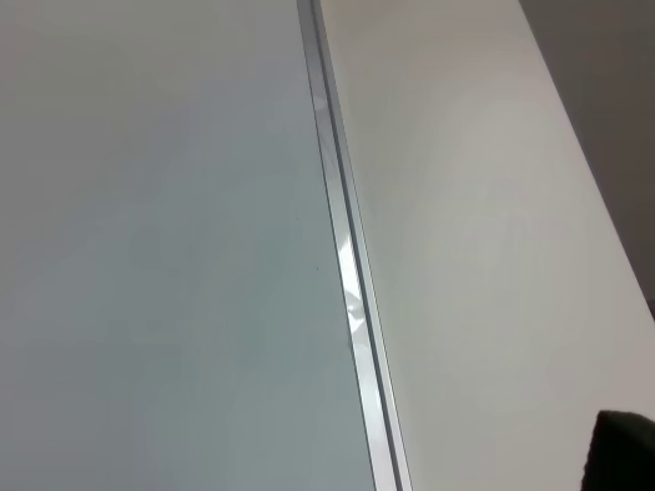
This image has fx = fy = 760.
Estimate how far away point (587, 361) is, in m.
0.417
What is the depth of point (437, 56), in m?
0.581
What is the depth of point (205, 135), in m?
0.512
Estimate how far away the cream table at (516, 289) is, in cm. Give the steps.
Physical size: about 15.7 cm
Opposite edges: (381, 315), (631, 268)
Size in the image = sqrt((631 - 381)^2 + (315 - 268)^2) = 254 px
Depth = focal length * physical size / size in the image = 760 * 15.7 / 254 = 47.0 cm
